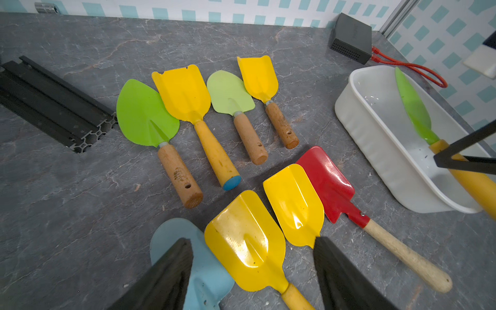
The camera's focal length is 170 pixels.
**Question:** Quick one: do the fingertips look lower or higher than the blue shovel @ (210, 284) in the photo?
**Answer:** higher

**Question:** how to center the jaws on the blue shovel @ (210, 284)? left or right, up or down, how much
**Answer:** 4.0 centimeters to the left and 10.5 centimeters down

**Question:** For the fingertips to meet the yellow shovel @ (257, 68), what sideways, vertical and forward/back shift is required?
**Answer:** 1.3 centimeters to the right, 6.8 centimeters up and 28.8 centimeters forward

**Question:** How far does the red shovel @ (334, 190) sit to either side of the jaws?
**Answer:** 12.5 centimeters to the right

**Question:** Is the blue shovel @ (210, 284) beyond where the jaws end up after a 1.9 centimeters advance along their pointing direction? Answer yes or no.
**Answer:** yes

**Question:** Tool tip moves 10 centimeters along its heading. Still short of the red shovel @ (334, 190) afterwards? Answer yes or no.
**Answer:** yes

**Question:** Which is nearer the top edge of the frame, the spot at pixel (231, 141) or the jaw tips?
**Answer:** the spot at pixel (231, 141)

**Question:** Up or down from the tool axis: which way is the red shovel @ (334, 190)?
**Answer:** down

